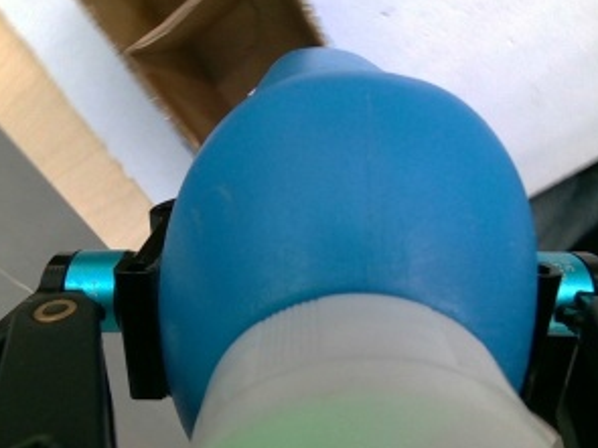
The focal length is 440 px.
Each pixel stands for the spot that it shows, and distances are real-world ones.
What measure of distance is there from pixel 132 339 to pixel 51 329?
0.76 inches

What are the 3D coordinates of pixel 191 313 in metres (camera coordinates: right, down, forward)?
(-0.018, 0.015, 0.072)

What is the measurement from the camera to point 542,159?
427 mm

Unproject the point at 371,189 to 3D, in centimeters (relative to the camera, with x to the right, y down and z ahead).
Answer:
(1.1, -0.5, 6.9)

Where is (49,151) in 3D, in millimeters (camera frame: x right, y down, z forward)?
(-258, -75, 440)

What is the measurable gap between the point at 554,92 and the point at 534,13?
7.2cm

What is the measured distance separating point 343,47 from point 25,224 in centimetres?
117.8

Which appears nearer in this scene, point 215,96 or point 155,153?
point 215,96

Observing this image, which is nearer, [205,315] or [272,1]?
[205,315]

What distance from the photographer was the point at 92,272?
0.282ft

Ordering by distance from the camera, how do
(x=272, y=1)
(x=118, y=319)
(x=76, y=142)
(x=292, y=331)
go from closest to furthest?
1. (x=292, y=331)
2. (x=118, y=319)
3. (x=272, y=1)
4. (x=76, y=142)

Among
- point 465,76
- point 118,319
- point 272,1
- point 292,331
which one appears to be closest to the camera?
point 292,331

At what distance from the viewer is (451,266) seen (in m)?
0.069

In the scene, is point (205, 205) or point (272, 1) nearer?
point (205, 205)

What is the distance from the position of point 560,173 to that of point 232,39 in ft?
1.094

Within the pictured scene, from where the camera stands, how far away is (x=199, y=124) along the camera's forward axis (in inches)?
11.25

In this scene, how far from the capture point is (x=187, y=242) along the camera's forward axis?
0.243 feet

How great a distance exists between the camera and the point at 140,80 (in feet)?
0.783

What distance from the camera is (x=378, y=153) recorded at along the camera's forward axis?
0.070 meters

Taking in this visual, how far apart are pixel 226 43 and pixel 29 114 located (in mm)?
218

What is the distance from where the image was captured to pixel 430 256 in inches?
2.69

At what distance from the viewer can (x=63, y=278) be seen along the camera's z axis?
84mm

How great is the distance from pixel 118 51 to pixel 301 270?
21.8 centimetres
